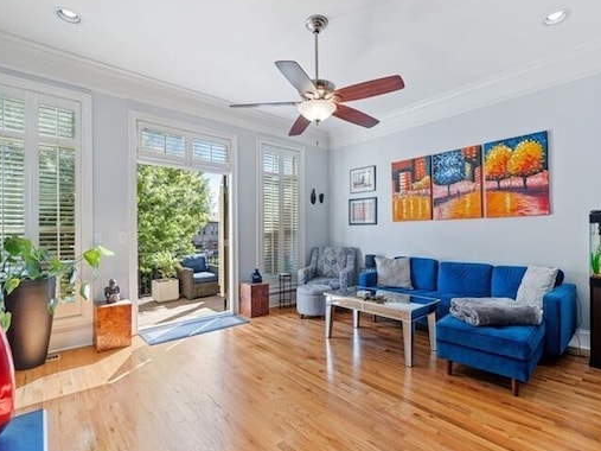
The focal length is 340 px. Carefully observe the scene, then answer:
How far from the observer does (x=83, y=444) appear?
2015 millimetres

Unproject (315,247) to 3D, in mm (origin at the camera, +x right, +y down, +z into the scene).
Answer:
(279, 389, 5918)

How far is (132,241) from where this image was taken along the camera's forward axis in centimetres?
401

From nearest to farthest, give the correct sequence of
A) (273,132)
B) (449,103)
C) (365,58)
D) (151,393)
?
(151,393), (365,58), (449,103), (273,132)

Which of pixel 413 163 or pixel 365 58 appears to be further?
pixel 413 163

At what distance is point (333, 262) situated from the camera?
17.8 feet

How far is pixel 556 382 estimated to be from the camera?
2655 millimetres

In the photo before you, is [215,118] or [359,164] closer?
[215,118]

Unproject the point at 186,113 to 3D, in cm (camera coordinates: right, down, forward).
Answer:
(-149, -147, 448)

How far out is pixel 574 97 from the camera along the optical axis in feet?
11.0

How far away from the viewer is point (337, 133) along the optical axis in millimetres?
5918

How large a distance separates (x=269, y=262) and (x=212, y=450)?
3479 mm

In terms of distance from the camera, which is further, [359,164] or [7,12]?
[359,164]

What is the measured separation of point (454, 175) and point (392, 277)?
1.55 meters

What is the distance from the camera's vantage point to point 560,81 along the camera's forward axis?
135 inches

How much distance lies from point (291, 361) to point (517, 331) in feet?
6.35

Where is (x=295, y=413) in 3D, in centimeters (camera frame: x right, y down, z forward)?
(-3, 129, 230)

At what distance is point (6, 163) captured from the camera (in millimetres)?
3292

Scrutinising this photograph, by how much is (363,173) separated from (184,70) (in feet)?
9.97

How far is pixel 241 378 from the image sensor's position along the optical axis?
9.41ft

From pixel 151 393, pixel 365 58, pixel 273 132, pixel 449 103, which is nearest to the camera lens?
pixel 151 393

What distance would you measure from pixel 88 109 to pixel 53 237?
1.42 m

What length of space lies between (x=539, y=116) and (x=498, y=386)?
9.26ft
